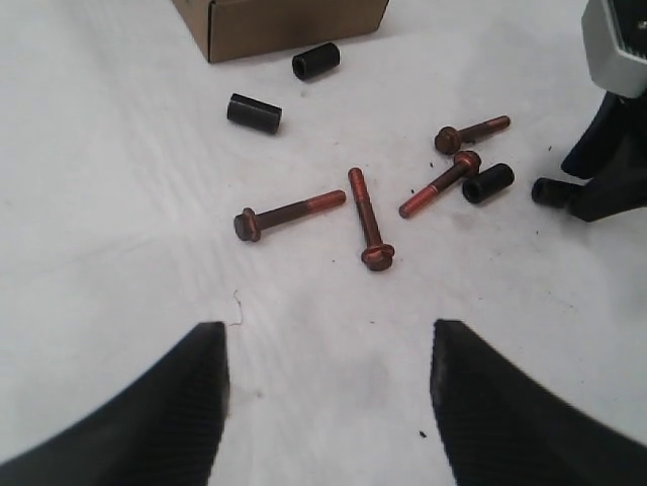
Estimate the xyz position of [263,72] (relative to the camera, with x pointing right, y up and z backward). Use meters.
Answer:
(-0.044, 0.108, -0.363)

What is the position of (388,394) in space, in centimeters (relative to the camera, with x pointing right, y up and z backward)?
(3.3, -9.0, -26.0)

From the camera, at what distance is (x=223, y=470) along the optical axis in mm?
97

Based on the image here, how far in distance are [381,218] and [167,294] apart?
5.41 inches

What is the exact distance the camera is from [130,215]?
28.3cm

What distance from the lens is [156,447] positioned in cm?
6.8

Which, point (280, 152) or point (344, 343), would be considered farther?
point (280, 152)

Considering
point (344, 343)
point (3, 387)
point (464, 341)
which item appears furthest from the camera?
point (344, 343)

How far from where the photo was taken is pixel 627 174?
287 mm

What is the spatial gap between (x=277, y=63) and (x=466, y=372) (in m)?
0.321

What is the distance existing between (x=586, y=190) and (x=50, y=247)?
31.8 centimetres

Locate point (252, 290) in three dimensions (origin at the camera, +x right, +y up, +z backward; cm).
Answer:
(-4.0, -3.8, -27.5)

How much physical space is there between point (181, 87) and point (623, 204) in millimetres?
288

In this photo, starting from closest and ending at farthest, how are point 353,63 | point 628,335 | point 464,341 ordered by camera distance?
1. point 464,341
2. point 628,335
3. point 353,63

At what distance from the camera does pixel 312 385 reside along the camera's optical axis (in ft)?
0.836

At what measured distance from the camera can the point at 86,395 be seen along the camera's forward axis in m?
0.231

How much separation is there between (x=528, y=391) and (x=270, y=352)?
189 mm

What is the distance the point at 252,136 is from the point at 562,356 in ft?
0.767

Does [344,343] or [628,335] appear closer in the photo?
[344,343]

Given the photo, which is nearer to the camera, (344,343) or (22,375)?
(22,375)

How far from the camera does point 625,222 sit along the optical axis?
36.3 cm

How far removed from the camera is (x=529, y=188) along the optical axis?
0.360m

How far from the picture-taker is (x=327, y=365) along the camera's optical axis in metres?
0.262
